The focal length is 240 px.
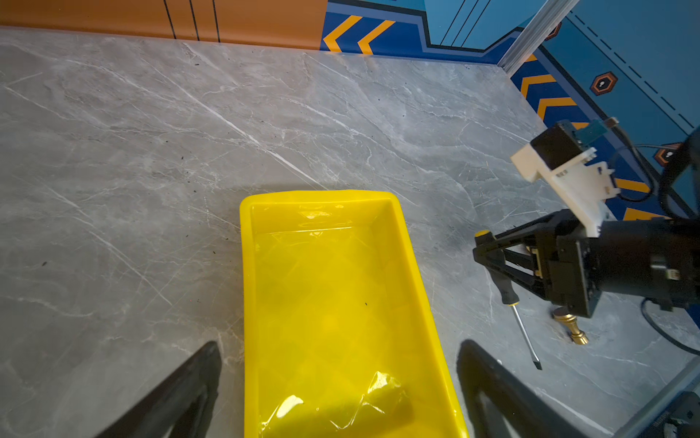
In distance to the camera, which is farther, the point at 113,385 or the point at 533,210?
the point at 533,210

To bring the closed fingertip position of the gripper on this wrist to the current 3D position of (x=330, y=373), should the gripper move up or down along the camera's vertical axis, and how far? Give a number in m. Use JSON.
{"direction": "down", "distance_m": 0.108}

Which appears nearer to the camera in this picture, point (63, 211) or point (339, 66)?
point (63, 211)

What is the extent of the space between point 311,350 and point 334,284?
0.07 metres

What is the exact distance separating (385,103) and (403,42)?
215 millimetres

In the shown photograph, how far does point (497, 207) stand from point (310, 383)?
41.0 cm

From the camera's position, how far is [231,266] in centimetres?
28.5

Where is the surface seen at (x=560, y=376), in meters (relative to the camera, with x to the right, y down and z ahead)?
(0.302, 0.208, 0.338)

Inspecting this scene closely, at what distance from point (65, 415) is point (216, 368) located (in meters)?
0.24

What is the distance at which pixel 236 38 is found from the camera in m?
0.47

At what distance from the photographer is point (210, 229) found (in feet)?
0.97

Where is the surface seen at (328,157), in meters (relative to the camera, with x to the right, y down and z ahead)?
(-0.023, -0.087, 0.393)

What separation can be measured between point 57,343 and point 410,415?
0.34m

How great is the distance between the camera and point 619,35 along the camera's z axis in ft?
1.76

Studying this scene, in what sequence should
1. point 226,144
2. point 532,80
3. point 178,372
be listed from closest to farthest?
point 178,372 < point 226,144 < point 532,80

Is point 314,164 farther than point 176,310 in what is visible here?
Yes

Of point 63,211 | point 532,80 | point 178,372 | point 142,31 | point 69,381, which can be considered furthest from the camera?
point 532,80

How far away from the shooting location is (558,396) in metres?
0.32

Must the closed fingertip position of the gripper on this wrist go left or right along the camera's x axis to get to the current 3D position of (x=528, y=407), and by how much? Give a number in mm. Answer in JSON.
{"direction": "right", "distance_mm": 49}

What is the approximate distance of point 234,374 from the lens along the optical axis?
244mm

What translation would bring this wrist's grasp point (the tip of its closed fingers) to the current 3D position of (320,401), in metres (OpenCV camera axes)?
(-0.021, 0.127, 0.156)

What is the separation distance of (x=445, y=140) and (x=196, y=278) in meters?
0.48

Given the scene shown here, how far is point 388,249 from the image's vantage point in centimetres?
30.3

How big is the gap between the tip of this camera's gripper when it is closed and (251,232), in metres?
0.17

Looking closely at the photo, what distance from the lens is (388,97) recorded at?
502 mm

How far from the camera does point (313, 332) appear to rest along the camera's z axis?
27.5 centimetres

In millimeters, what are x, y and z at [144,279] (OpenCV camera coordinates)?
(-208, 63, 258)
